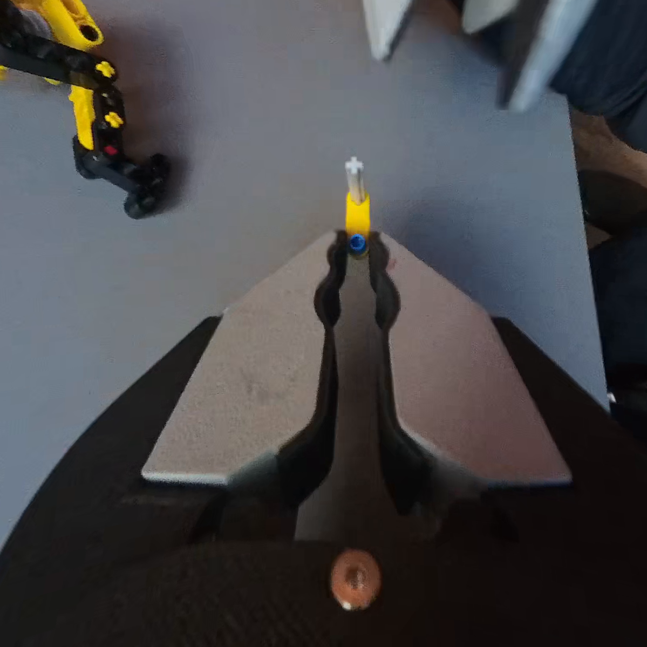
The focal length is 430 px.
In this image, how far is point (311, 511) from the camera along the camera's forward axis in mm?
156

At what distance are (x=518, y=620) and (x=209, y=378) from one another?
59 mm

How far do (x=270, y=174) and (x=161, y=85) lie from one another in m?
0.052

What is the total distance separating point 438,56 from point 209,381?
0.856 ft

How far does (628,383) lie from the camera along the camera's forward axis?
11.80 inches

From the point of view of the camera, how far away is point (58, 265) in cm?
13.8

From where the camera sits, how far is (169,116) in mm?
163

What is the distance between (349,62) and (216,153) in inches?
3.94

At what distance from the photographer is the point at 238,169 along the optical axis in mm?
172

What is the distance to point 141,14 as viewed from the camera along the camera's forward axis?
0.167 m

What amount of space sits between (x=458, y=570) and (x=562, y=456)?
2.7 centimetres

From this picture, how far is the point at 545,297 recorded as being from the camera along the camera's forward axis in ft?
0.796

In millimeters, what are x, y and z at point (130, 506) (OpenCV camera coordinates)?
(-26, 25, 67)

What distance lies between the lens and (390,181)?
20.8cm

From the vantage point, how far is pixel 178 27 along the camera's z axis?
0.173 meters

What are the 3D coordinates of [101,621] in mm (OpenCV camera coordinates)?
(-23, 31, 53)

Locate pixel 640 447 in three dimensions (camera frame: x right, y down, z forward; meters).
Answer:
(0.207, 0.079, 0.275)
